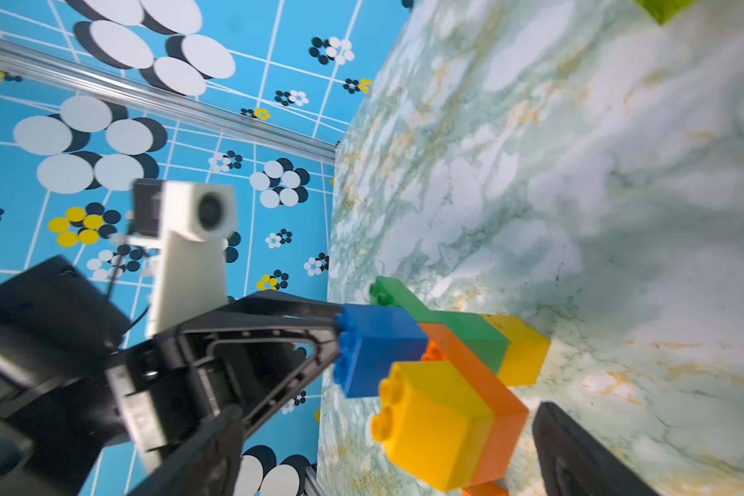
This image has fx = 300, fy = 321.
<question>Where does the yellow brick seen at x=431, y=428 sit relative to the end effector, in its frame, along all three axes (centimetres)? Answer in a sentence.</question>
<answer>The end effector reaches the yellow brick seen at x=431, y=428 with its fingertips after moving 2 centimeters to the right, 1 centimeter down and 1 centimeter forward.</answer>
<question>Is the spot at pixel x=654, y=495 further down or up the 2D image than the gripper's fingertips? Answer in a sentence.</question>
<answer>The spot at pixel x=654, y=495 is further down in the 2D image.</answer>
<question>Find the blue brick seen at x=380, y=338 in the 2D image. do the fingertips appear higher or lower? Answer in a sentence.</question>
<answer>The fingertips are lower in the 2D image.</answer>
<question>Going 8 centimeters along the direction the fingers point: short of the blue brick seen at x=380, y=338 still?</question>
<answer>No</answer>
